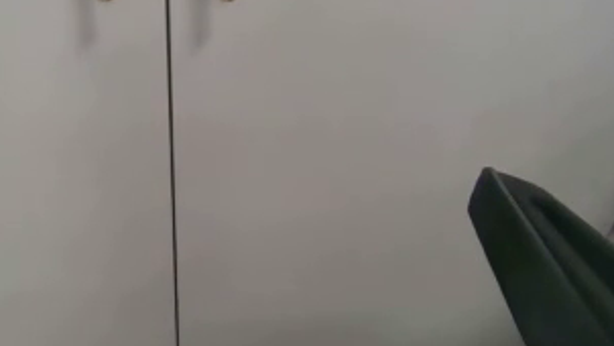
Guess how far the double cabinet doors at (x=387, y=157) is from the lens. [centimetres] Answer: approx. 58.1 centimetres
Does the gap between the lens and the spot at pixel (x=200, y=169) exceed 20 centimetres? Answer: yes
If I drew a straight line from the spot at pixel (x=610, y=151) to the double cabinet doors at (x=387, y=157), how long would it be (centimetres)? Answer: approx. 19.0 centimetres
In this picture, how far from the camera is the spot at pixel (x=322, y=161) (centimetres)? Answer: approx. 57.2 centimetres
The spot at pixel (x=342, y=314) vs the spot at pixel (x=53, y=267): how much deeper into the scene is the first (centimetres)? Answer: approx. 11.3 centimetres
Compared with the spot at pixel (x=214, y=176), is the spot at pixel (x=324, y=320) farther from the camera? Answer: yes
